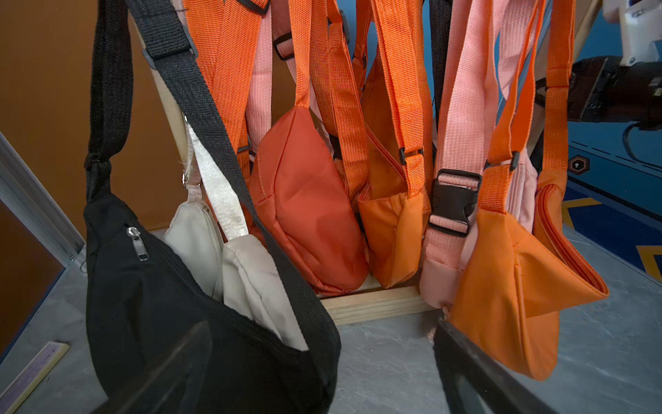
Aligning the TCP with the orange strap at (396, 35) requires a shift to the right.
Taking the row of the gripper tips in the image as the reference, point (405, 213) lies above it.
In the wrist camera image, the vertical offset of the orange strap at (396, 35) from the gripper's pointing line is 116 millimeters up.
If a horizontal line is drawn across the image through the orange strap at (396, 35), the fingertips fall below it.
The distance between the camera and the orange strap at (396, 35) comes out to 178 millimeters.
